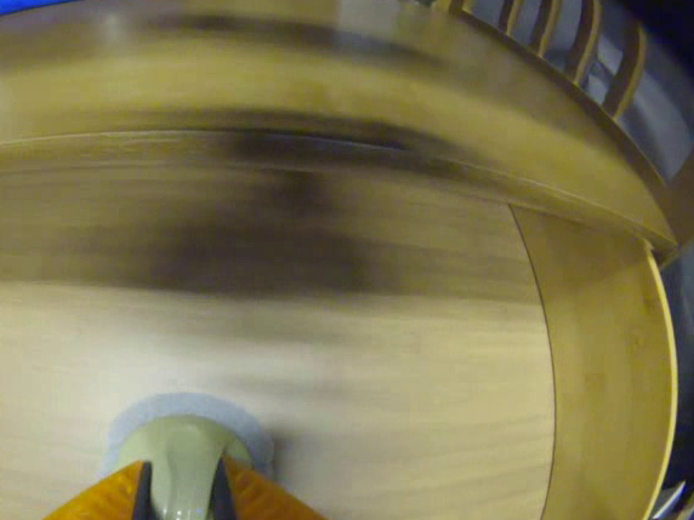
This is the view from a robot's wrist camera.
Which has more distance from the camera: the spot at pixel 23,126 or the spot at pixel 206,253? The spot at pixel 206,253.
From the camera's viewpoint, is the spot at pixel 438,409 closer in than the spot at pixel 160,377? Nope.
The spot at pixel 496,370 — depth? 225mm.
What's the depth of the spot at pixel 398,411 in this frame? 193mm.
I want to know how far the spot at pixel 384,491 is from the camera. 168mm.
